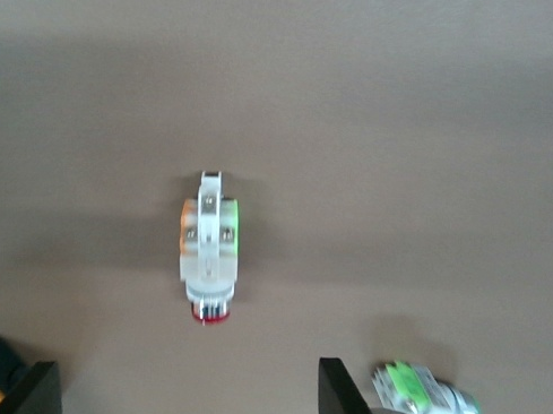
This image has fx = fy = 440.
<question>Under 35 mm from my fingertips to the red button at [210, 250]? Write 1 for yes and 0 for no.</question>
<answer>0</answer>
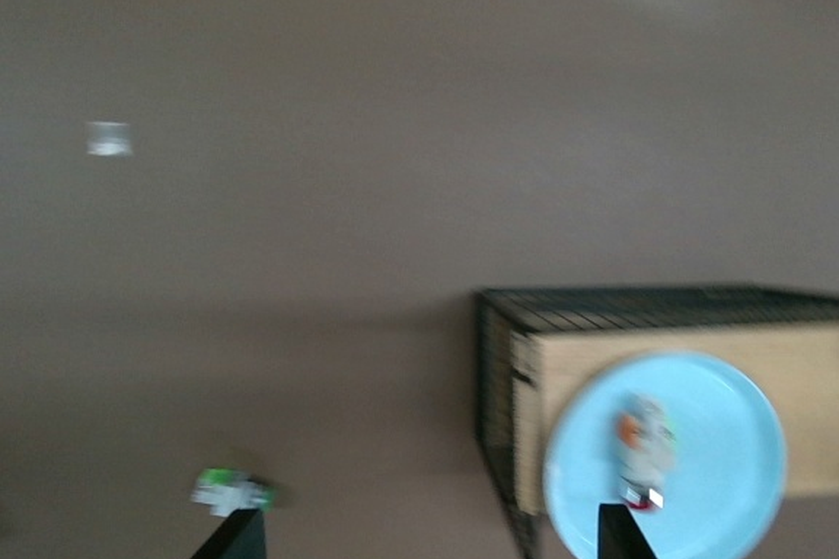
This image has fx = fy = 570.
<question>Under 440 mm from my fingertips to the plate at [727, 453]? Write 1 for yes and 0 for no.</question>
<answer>1</answer>
